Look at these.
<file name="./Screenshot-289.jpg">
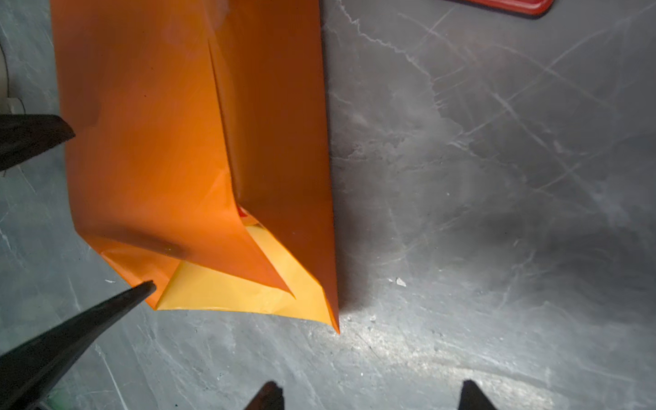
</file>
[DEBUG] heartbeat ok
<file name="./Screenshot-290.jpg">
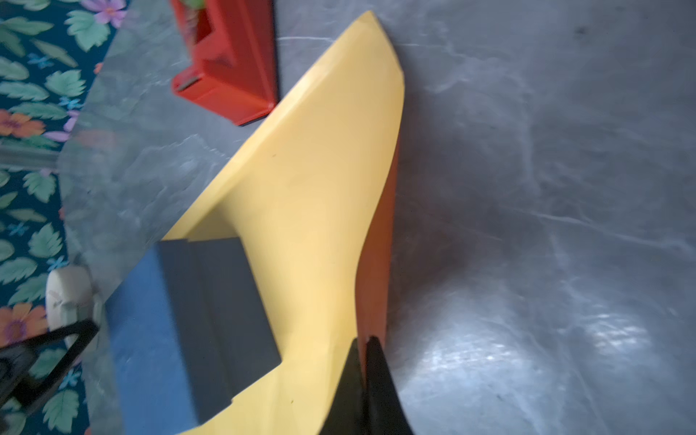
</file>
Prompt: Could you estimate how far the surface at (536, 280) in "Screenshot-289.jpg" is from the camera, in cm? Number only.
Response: 13.3

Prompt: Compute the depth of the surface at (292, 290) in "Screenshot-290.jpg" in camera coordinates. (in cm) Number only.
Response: 21.7

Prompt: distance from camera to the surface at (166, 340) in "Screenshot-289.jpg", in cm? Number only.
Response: 28.4

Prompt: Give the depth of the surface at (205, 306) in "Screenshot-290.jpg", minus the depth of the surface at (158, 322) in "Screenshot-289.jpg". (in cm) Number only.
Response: -8.8

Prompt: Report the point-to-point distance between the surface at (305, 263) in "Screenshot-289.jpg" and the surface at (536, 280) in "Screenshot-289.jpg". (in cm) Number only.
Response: 10.9

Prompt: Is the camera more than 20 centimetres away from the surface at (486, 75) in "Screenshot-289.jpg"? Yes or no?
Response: No

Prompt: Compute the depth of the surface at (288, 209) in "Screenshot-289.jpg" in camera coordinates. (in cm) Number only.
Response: 14.8

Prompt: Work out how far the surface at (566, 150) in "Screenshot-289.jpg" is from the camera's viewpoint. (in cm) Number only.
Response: 12.8

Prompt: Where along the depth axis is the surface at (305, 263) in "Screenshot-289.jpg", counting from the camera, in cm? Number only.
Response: 14.8

